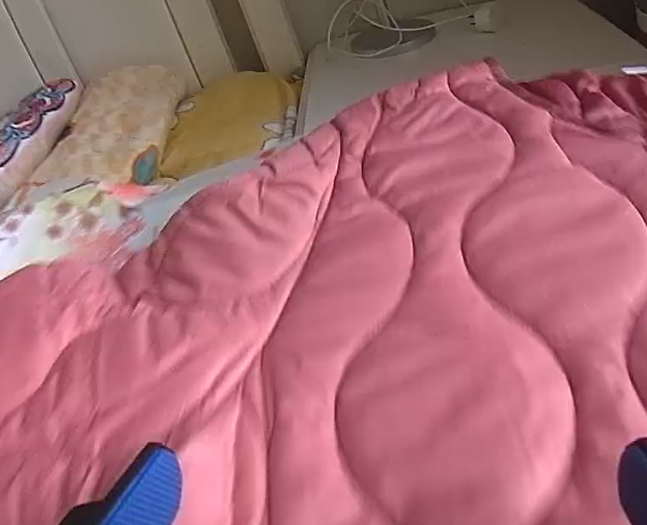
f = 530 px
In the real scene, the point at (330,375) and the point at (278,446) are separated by 0.031 metres, point to point.
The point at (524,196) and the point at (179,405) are 0.159 metres apart.
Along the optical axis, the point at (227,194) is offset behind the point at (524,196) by 0.051 metres.
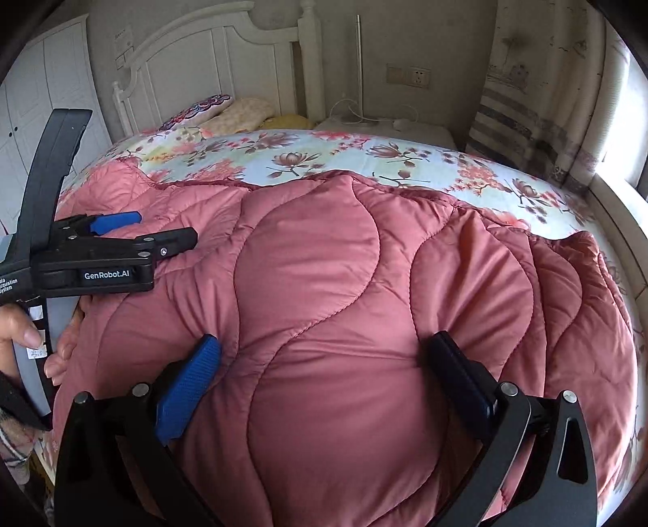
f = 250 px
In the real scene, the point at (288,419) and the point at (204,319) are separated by 0.064 metres, point to point.
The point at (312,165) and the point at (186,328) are 0.257 metres apart.
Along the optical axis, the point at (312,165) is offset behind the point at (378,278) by 0.183 metres.
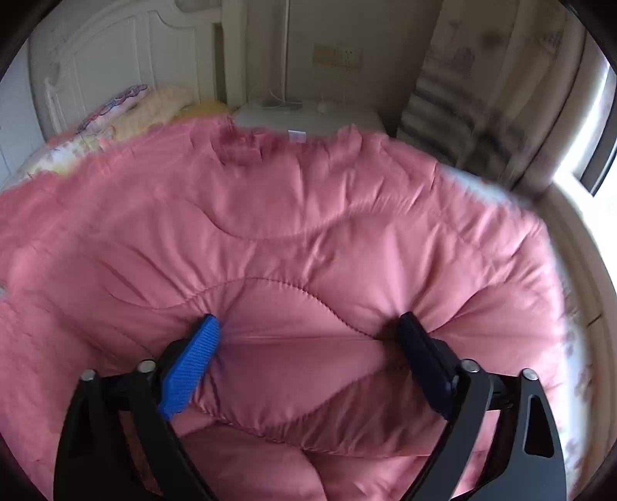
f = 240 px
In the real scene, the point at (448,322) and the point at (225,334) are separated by 0.121 metres, point to point.
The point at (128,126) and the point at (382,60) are 0.927 metres apart.
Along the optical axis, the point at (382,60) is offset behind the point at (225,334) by 0.525 metres.
